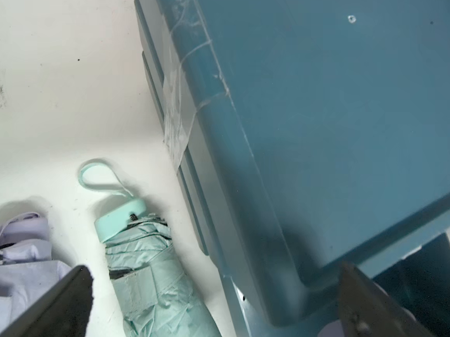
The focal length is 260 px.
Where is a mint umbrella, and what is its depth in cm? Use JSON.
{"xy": [157, 279], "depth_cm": 24.5}
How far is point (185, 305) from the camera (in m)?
0.24
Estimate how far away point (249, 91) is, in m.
0.12
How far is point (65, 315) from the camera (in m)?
0.07
